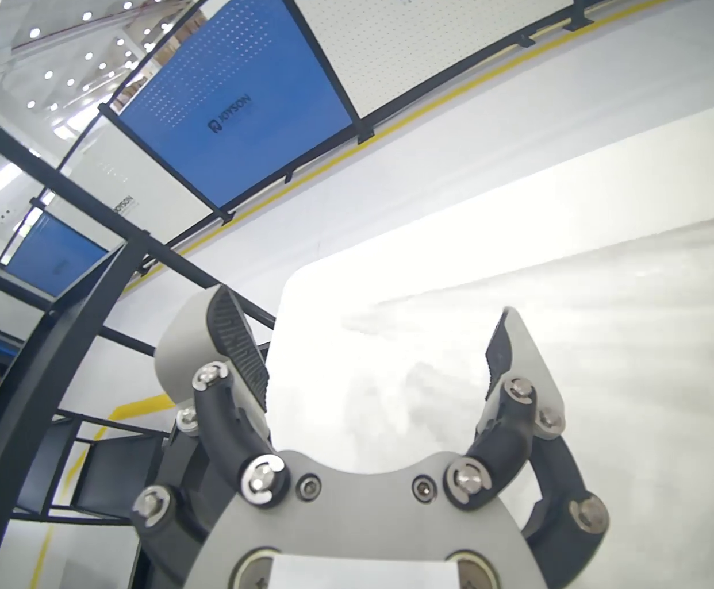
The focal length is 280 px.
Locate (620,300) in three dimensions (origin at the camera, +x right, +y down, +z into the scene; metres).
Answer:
(0.172, 0.004, 0.165)

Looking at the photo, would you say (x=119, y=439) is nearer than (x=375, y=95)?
Yes

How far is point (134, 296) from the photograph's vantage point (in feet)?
8.968

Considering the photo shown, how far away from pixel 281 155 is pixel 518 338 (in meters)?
2.384

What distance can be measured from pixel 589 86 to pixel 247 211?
240.8 cm

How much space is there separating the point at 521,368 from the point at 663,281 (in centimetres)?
16.2

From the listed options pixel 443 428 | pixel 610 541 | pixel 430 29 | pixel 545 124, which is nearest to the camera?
pixel 610 541

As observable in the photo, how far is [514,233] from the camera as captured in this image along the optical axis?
9.19 inches

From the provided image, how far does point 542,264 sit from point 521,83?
1.842 metres

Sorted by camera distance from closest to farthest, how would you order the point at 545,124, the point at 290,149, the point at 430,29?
1. the point at 545,124
2. the point at 430,29
3. the point at 290,149

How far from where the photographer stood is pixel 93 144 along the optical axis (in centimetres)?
198.0

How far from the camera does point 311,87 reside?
5.789 feet

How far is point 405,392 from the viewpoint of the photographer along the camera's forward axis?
8.35 inches

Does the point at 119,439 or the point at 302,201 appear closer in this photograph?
the point at 119,439

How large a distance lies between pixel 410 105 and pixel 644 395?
2.290 m

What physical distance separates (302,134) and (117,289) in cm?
202.7

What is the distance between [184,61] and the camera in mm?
1631

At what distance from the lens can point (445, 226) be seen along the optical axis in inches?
11.07

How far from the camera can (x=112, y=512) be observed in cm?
109.7

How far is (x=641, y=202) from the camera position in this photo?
0.614ft

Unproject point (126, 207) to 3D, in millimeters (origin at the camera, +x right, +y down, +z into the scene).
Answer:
(-2041, -767, 2393)

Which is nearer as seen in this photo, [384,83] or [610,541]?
[610,541]

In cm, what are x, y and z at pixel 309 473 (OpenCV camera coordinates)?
(-1.0, 3.8, 5.7)
